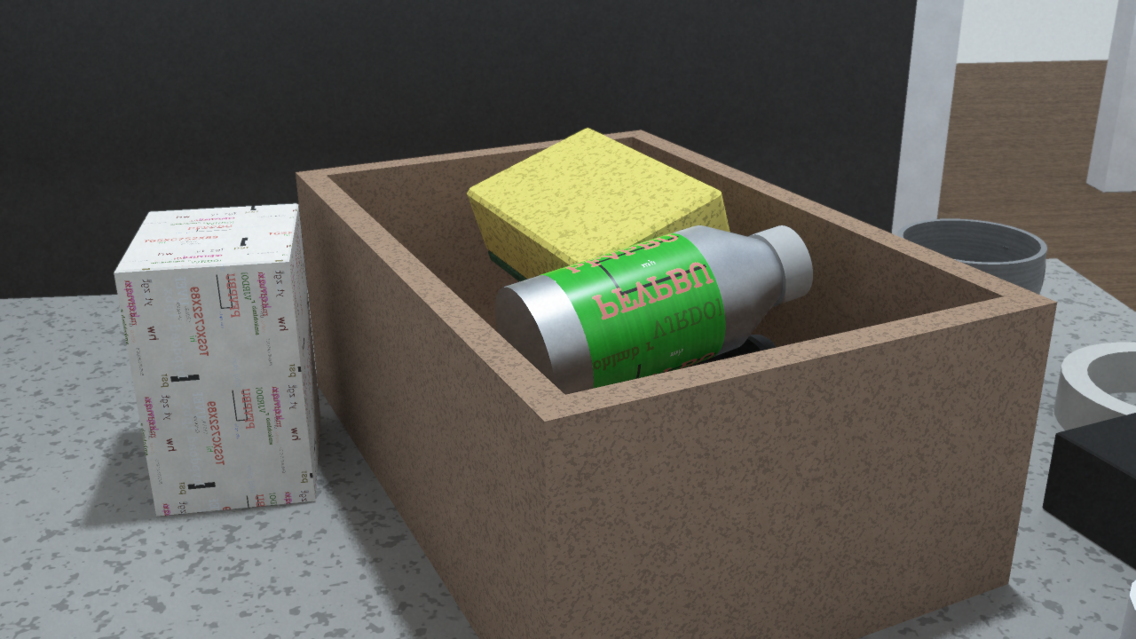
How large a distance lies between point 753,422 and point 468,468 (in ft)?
0.336

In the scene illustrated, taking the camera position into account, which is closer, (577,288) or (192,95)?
(577,288)

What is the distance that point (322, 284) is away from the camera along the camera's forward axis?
0.554 metres

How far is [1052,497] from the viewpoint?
48.5 centimetres

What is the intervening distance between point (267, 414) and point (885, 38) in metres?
0.784

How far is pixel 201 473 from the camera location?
487mm

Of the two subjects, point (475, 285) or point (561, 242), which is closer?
point (561, 242)

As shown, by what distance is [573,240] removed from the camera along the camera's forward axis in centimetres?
46.3

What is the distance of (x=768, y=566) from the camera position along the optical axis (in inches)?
14.87

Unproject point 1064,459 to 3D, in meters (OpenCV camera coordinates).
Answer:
(0.211, 0.059, 0.475)

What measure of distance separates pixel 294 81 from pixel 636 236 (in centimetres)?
66.4

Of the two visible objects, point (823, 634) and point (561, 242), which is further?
point (561, 242)

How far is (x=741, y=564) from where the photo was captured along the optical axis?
37.2 cm

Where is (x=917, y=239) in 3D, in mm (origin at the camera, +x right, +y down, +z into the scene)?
(193, -44, 619)

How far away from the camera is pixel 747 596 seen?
0.378m

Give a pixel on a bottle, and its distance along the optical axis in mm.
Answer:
(651, 304), 400 mm

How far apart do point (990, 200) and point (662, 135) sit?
7.712 ft

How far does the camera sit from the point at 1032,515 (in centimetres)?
48.8
